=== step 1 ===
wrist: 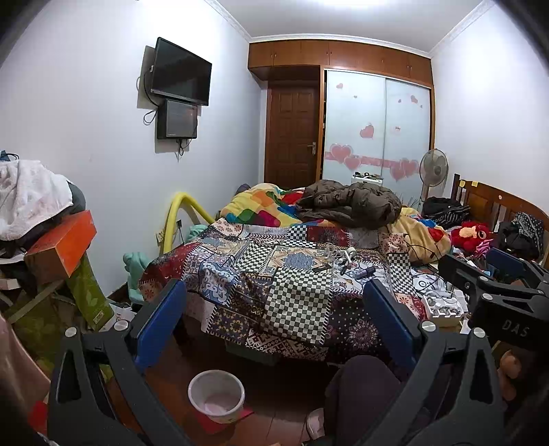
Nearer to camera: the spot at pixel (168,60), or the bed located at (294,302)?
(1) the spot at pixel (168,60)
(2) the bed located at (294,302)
(2) the bed located at (294,302)
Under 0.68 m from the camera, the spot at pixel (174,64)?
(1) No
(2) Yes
(1) No
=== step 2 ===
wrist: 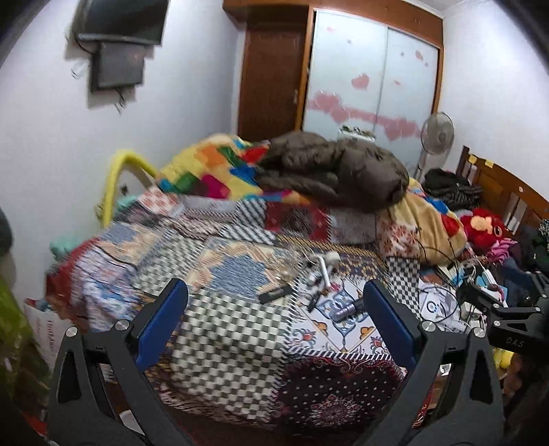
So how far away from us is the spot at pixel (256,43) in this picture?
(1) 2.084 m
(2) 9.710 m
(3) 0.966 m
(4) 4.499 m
(1) 2.084 m
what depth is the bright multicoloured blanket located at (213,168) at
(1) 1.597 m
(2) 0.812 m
(2) 0.812 m
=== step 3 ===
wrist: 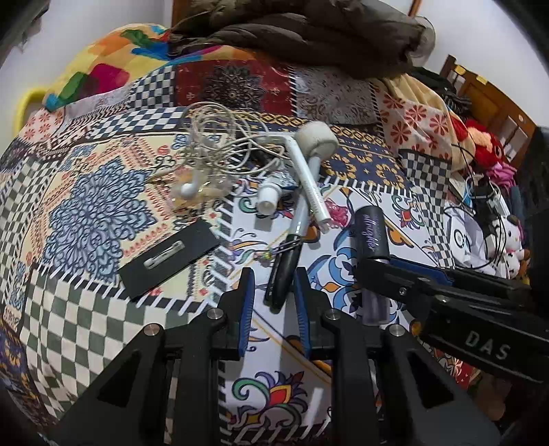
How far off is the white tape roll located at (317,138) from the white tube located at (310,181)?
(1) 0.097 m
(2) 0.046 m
(2) 0.046 m
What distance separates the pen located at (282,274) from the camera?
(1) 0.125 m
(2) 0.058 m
(1) 0.125 m
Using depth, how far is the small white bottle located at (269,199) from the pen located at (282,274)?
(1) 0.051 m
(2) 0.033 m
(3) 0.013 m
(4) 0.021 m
(1) 0.051 m
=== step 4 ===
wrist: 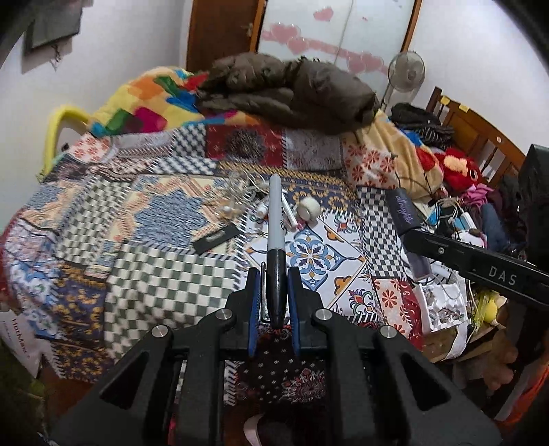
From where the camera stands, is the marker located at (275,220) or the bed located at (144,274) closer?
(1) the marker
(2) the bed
(1) the marker
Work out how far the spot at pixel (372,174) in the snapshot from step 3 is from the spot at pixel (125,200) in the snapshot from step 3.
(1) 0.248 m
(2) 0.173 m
(1) 0.248 m
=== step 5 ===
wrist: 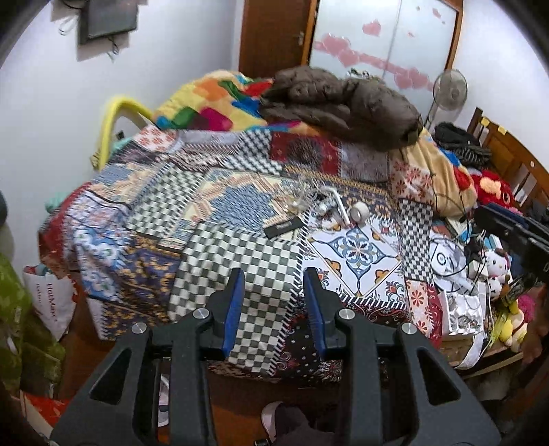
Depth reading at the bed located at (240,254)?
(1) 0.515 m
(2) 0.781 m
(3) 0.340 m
(3) 0.340 m
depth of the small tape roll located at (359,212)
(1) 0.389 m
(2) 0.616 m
(1) 0.389 m
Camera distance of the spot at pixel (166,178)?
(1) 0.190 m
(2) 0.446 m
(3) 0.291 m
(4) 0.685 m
(2) 0.446 m
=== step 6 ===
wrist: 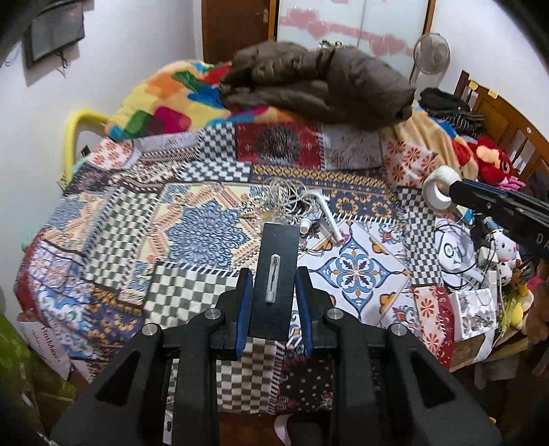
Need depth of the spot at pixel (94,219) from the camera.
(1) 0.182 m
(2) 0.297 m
(2) 0.297 m
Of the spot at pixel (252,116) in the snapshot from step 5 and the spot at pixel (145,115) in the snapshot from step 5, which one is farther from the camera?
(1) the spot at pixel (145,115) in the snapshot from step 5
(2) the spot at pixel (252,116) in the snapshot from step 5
(1) the spot at pixel (145,115) in the snapshot from step 5
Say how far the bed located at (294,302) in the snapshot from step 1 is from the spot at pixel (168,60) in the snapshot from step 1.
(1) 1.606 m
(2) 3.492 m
(1) 1.606 m
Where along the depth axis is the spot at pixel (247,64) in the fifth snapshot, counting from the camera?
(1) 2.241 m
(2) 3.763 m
(1) 2.241 m
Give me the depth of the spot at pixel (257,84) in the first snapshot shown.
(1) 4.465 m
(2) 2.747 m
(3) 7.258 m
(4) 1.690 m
(2) 2.747 m
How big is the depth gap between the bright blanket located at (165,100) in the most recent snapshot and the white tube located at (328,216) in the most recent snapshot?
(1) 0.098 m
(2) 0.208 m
(2) 0.208 m
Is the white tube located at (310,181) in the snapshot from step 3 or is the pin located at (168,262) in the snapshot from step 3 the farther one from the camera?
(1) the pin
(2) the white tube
(2) the white tube
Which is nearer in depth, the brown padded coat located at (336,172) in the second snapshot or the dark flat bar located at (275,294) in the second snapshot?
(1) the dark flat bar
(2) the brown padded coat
(1) the dark flat bar
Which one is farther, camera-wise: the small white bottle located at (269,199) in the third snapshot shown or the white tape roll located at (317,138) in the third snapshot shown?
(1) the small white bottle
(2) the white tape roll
(2) the white tape roll
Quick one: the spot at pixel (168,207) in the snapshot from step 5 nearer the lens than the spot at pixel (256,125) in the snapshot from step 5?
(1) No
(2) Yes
(2) Yes
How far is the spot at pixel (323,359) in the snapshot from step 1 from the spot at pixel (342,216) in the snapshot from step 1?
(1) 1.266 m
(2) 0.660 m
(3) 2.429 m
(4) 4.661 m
(2) 0.660 m
